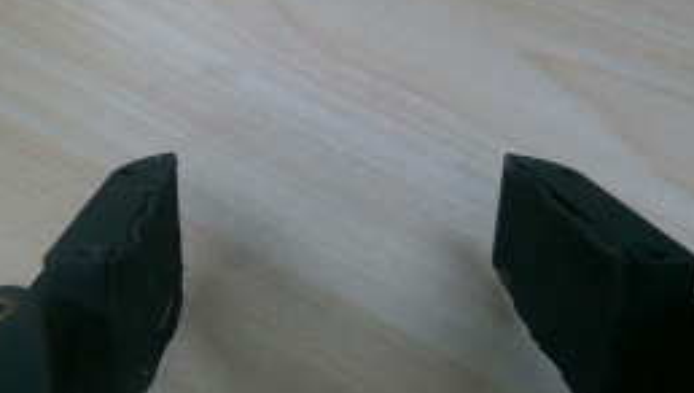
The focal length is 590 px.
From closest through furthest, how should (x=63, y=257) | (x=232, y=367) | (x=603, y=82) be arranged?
(x=63, y=257) < (x=232, y=367) < (x=603, y=82)

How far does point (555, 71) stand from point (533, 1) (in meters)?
0.020

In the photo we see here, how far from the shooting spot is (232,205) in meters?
0.118

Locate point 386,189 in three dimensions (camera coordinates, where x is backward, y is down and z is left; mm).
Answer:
(-121, -2, -8)

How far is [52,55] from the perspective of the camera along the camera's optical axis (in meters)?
0.130

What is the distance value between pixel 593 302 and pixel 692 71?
0.089 m

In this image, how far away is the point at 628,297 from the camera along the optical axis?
68mm

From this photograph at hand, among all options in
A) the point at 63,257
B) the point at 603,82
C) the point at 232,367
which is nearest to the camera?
the point at 63,257

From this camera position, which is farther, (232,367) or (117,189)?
(232,367)

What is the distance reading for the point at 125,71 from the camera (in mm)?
130

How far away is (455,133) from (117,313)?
8.4cm

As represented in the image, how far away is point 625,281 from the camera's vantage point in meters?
0.067

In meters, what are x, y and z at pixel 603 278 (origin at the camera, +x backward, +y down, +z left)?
(-0.070, 0.009, -0.029)

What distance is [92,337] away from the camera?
6.4 centimetres

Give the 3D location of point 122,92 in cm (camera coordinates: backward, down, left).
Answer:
(-12.7, -2.3, 5.1)

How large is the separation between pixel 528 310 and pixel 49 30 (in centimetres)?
12.2

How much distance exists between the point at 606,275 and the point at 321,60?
83 mm

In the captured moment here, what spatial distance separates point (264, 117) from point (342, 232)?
31 mm

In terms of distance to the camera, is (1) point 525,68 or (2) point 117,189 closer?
(2) point 117,189

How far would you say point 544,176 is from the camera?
85 millimetres

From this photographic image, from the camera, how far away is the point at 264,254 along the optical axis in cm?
11.5

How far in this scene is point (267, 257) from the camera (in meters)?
0.114

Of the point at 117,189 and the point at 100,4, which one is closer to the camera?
the point at 117,189
